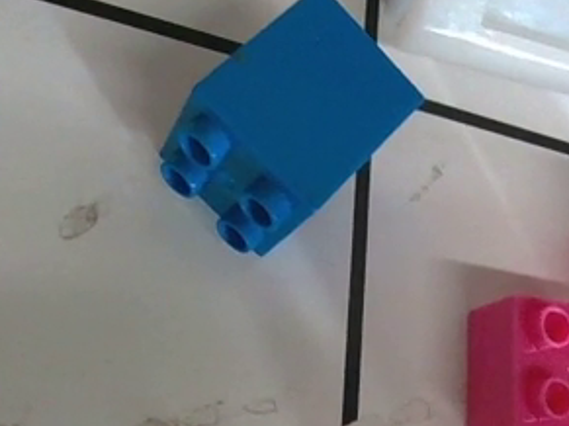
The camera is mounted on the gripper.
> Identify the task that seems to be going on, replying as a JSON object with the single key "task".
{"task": "probably picking up or sorting toy building blocks"}
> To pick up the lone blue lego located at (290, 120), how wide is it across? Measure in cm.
It measures about 3.1 cm.
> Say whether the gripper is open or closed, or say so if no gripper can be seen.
No gripper visible
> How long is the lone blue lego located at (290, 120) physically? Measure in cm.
Estimated 4.8 cm.
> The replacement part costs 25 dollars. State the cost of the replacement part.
25 dollars
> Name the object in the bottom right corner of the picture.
Pink toy building block
